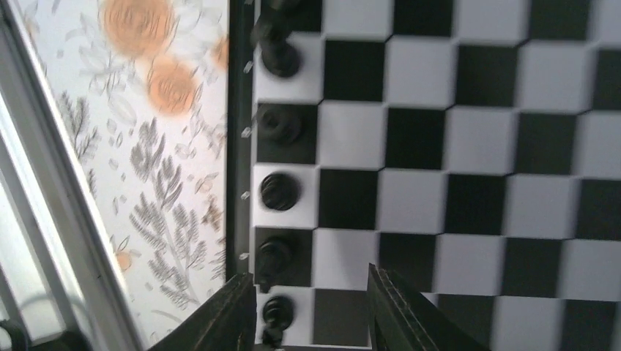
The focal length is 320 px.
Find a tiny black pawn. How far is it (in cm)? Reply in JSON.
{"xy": [279, 189], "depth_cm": 15.1}
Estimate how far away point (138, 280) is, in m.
0.18
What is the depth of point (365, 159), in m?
0.16
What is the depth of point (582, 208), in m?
0.16
